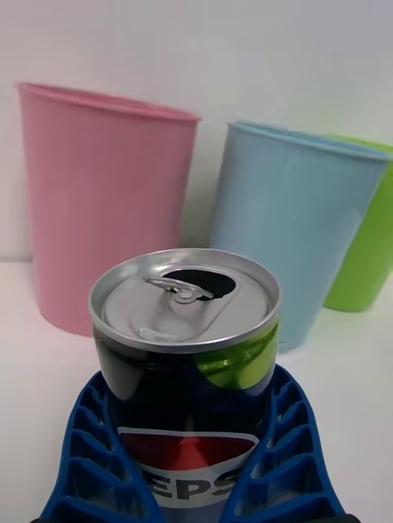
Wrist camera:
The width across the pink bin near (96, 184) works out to 139 mm.
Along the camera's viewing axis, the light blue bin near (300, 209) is 280 mm out.
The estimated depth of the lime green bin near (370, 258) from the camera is 423 mm.
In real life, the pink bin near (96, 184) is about 267 mm long.
